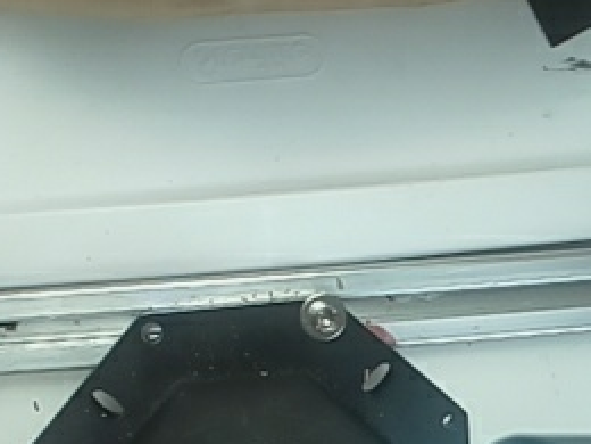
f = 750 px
**Question:** In the actual world, the metal rail located at (60, 354) is how far from the point at (98, 276)? (in centimetres) A rough figure will do.
**Answer:** 3 centimetres.

**Question:** How far into the scene is the metal rail located at (60, 354), counting from the camera? (in centimetres) A rough figure will do.
**Answer:** 26 centimetres.

**Question:** Say the depth of the point at (196, 217). (in centimetres) A rough figure will do.
**Answer:** 27 centimetres.

**Question:** So how far is the point at (467, 171) from the point at (246, 165)? (in centimetres) A rough figure will do.
**Answer:** 8 centimetres.

**Question:** Less than 38 centimetres between the lens and the point at (151, 48)?
**Answer:** Yes.

